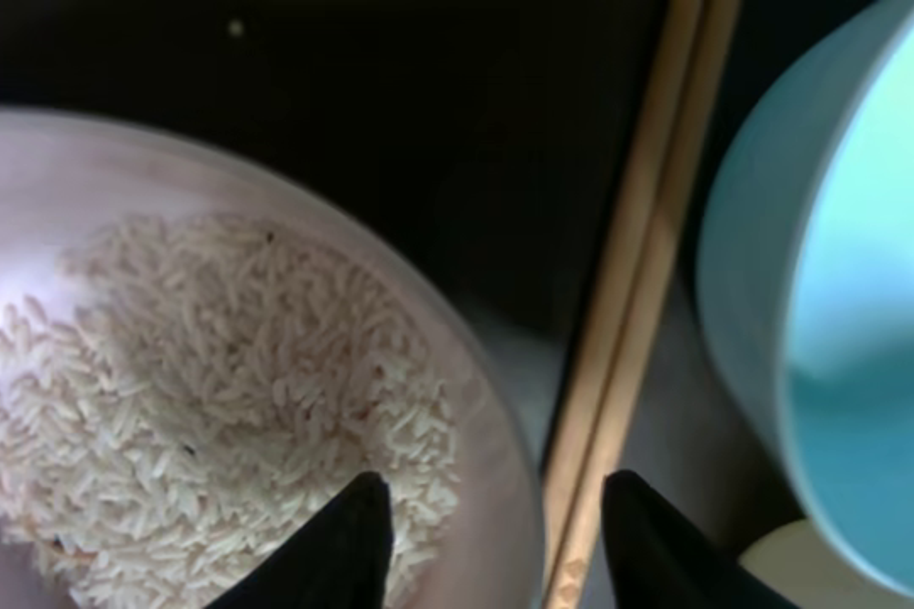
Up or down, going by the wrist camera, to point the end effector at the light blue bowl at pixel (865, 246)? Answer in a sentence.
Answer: In my own camera frame, to point at the light blue bowl I have to go up.
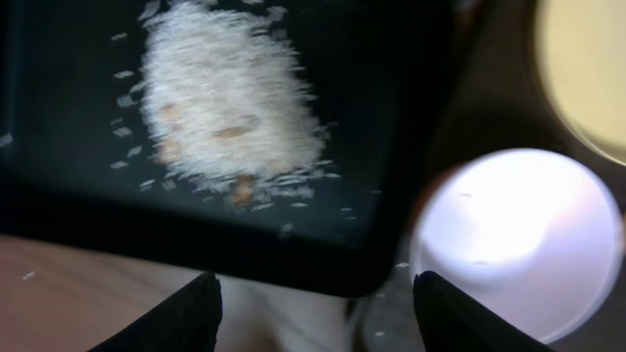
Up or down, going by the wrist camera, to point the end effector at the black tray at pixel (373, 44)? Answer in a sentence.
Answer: In my own camera frame, to point at the black tray at pixel (373, 44) I have to go up.
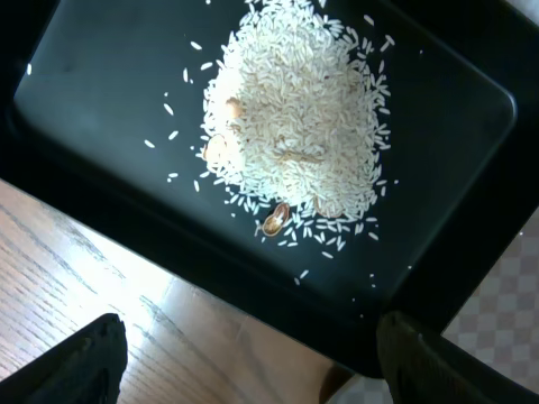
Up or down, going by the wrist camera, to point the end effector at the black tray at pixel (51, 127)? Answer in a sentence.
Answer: In my own camera frame, to point at the black tray I have to go up.
